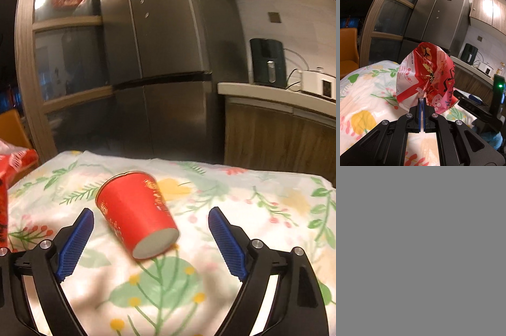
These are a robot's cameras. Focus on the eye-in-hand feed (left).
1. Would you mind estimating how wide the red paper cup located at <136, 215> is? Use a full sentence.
The estimated width of the red paper cup located at <136, 215> is 5.8 cm.
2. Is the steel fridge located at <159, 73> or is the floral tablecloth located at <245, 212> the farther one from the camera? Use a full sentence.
Checking the steel fridge located at <159, 73> against the floral tablecloth located at <245, 212>, the farther from the camera turns out to be the steel fridge.
